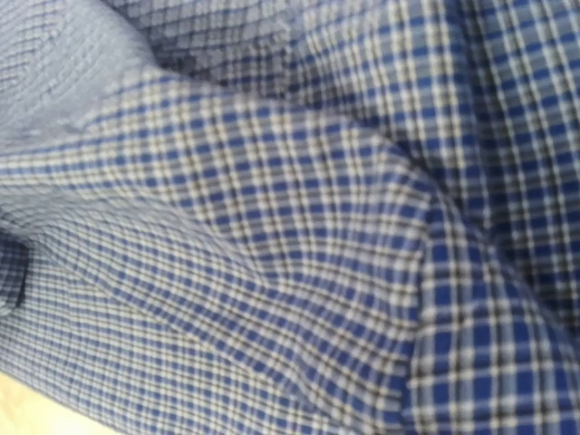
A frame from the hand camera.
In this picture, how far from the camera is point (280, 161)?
The camera is 12.8 centimeters from point (280, 161).
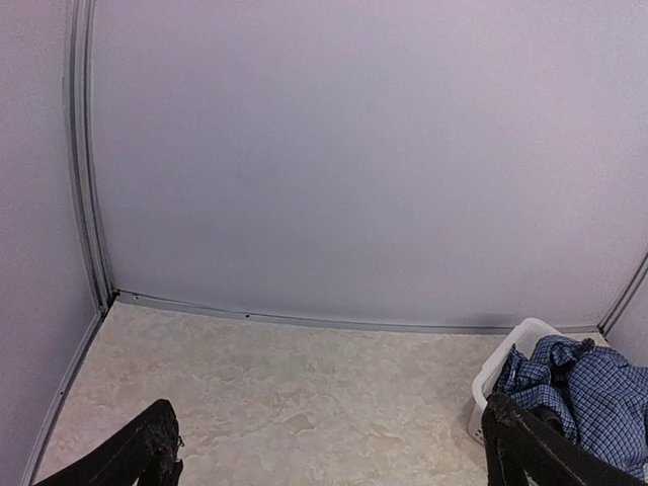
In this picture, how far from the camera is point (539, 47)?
The camera is 41.3 centimeters from point (539, 47).
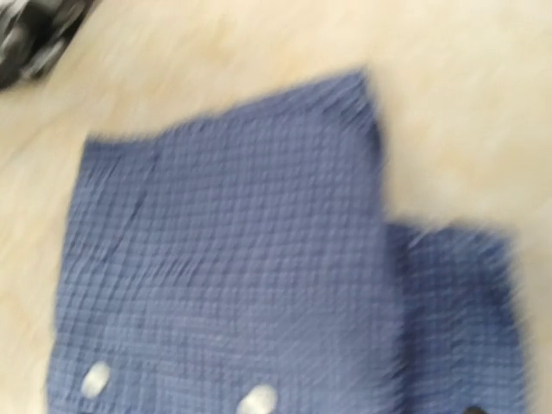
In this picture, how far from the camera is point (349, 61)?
The camera is 27.8 centimeters from point (349, 61).
